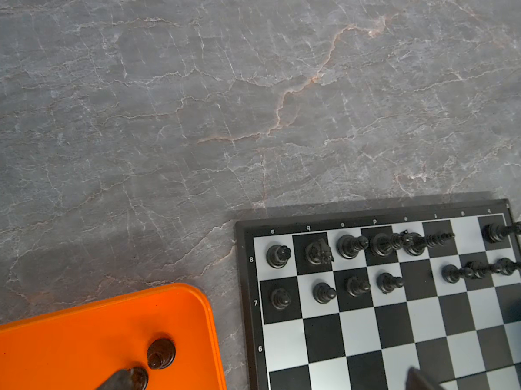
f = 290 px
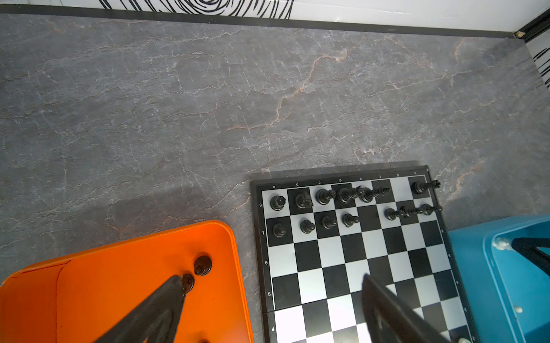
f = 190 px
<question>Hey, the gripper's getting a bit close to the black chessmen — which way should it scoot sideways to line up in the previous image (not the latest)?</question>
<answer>right</answer>
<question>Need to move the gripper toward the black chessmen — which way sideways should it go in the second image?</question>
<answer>right</answer>
